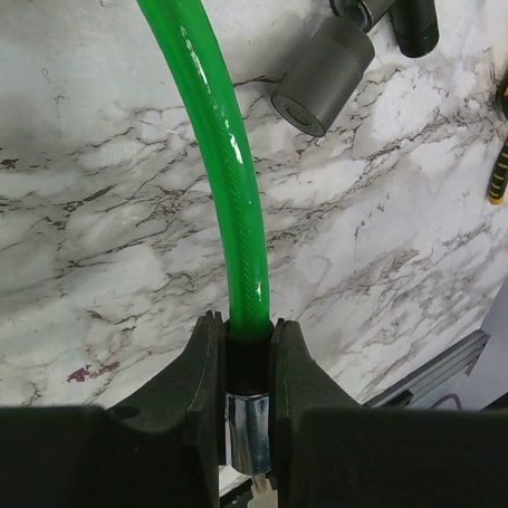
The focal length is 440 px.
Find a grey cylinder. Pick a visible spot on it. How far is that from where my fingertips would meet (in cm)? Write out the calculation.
Where the fingertips would meet: at (255, 329), depth ≈ 14.9 cm
Grey cylinder: at (317, 88), depth ≈ 17.0 cm
Ahead = object depth - fingertip depth = 17.0 - 14.9 = 2.1 cm
Right of the fingertips ≈ 2.3 cm
Down from the fingertips ≈ -9.1 cm
Straight-line distance = √(ahead² + right² + down²) = √(2.1² + 2.3² + (-9.1)²) = 9.6 cm
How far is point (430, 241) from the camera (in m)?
0.393
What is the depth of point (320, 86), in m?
0.171
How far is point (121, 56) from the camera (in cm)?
14.9
